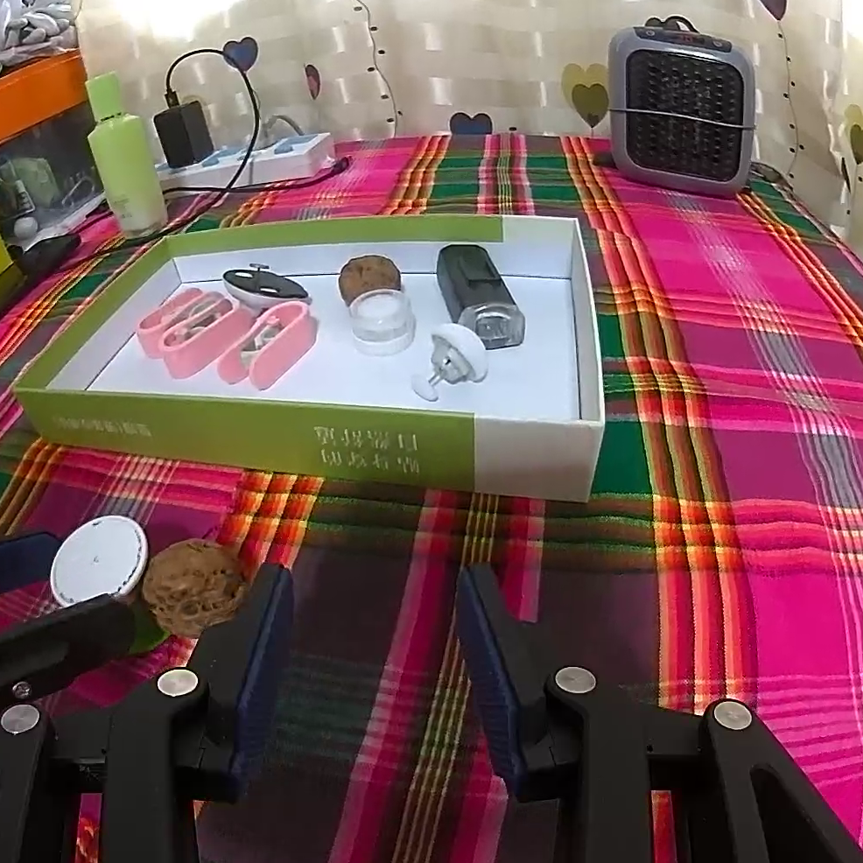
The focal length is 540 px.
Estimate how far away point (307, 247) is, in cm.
27.9
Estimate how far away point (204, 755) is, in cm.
6.6
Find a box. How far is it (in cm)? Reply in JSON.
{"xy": [522, 431], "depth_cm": 14.7}
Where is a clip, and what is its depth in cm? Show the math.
Location: (284, 332)
Edges: (234, 382), (308, 309)
Span in the image = √((308 − 234)² + (382 − 309)²) = 104 px
True span ≈ 4.6 cm
Depth = focal length × true span / span in the image = 540 × 4.6 / 104 = 23.9 cm
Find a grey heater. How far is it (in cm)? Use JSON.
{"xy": [682, 87], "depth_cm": 27.9}
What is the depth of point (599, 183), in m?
0.358
